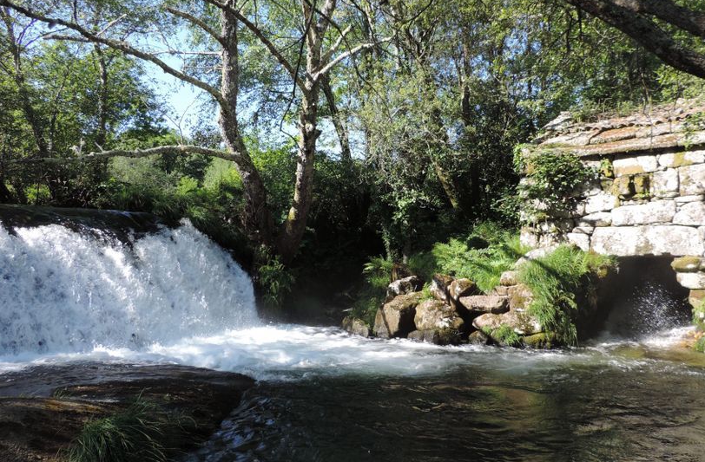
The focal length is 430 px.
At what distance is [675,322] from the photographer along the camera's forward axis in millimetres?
7880

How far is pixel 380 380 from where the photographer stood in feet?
18.3

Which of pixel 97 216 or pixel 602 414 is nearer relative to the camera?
pixel 602 414

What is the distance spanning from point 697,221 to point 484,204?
4923mm

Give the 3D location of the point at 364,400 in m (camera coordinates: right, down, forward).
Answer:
(0.14, 1.95, 4.82)

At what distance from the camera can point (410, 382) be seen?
18.0ft

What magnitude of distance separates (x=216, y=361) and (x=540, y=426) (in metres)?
4.91

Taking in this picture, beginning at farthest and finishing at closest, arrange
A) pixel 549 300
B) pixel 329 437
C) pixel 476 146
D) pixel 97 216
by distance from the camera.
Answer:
pixel 476 146, pixel 97 216, pixel 549 300, pixel 329 437

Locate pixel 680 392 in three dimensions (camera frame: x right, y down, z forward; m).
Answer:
(3.76, 1.85, 4.68)

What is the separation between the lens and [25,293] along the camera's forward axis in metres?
7.01

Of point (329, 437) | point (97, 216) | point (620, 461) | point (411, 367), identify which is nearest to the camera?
point (620, 461)

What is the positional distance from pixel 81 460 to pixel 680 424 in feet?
16.0

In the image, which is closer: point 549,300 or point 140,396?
point 140,396

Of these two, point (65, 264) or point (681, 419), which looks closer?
point (681, 419)

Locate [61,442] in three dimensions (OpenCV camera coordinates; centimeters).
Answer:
(-187, 137, 279)

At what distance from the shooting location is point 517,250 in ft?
29.6

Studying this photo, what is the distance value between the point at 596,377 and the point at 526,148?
17.1 feet

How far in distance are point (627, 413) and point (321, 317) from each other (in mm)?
7498

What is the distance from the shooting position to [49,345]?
681cm

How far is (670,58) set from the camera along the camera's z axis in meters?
3.08

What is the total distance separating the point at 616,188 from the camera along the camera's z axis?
26.2ft

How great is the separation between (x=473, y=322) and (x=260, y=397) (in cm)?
440

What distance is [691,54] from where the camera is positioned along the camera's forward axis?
9.77 ft
